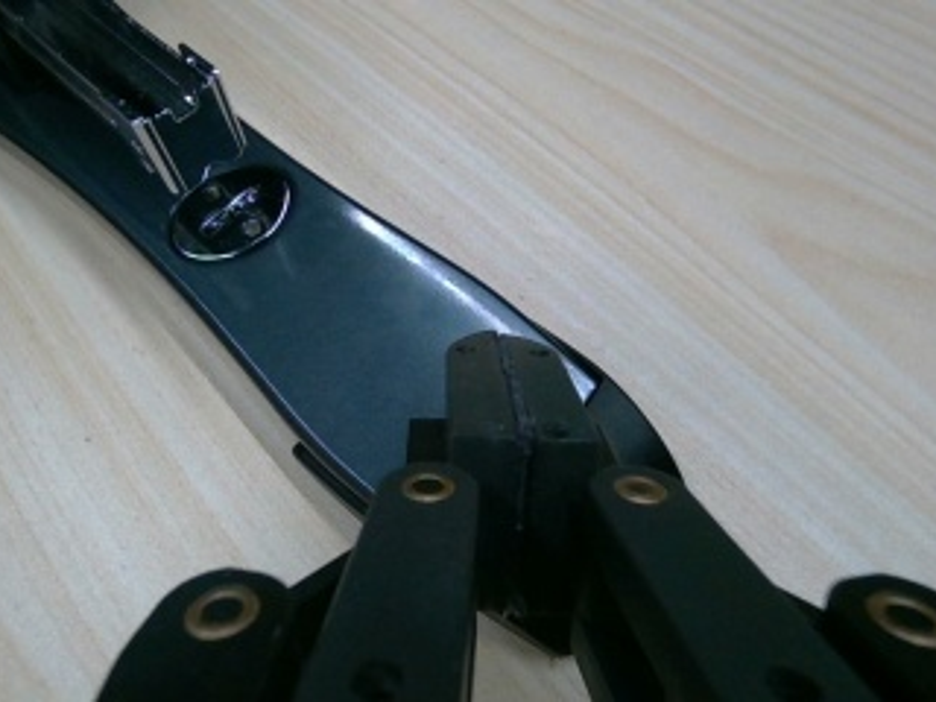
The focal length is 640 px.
If the screen darkens row by row starting at the top, which of the shiny anvil or the metal magazine goes dark first?

The metal magazine

If you read the image row by row starting at the top edge, which of the metal magazine or the shiny anvil comes up first?

The metal magazine

If arms enter from the left and right edges of the photo and the nearer arm always does the grasp, should the right arm take the metal magazine?

No

Bucketing x into two bins where bin 0 is the left half, which does the shiny anvil fall in, column 0 or column 1?

Column 0

Which image direction, right or left, takes a centred tool toward the shiny anvil?

Left

